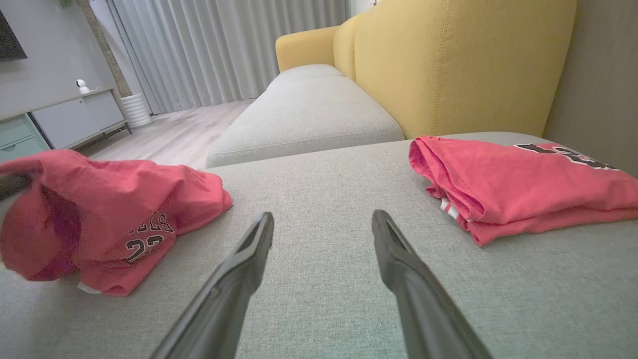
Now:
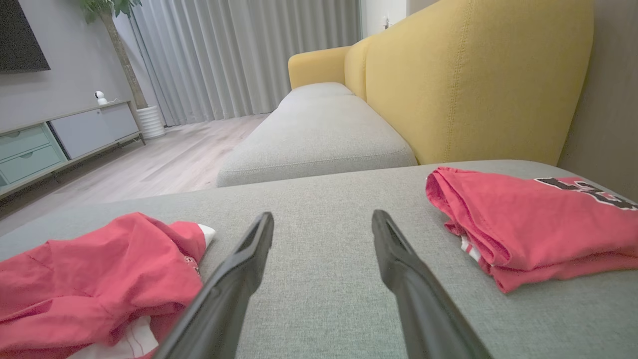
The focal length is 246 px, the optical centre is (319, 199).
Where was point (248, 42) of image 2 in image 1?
[233, 24]
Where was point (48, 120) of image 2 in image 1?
[29, 111]
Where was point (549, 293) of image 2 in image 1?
[522, 245]
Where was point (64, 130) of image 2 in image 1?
[46, 121]
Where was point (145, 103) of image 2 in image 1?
[129, 91]
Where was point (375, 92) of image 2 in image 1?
[364, 72]
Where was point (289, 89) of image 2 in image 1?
[277, 72]
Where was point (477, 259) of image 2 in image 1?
[455, 217]
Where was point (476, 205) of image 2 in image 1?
[455, 168]
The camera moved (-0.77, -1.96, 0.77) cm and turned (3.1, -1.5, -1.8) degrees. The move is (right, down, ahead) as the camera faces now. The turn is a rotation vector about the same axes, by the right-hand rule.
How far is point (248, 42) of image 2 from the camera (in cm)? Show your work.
In image 1: (233, 24)
Lens distortion: small
With the camera's turn undone = (233, 24) rotated by (-3.1, 1.5, 1.8) degrees = (248, 42)
Disparity in x = 248 − 248 = 0 px, too small to triangulate
Depth ≈ 323.1 cm
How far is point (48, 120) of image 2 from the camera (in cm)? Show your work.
In image 1: (29, 111)
Lens distortion: too large to triangulate
Depth ≈ 176.1 cm
